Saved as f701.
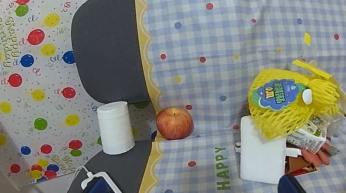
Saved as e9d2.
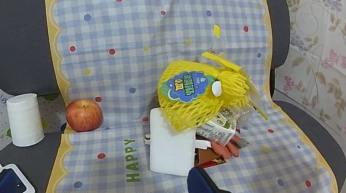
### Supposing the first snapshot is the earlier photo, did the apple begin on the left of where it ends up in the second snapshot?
no

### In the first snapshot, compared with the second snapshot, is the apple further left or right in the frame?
right

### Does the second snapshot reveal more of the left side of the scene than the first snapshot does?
no

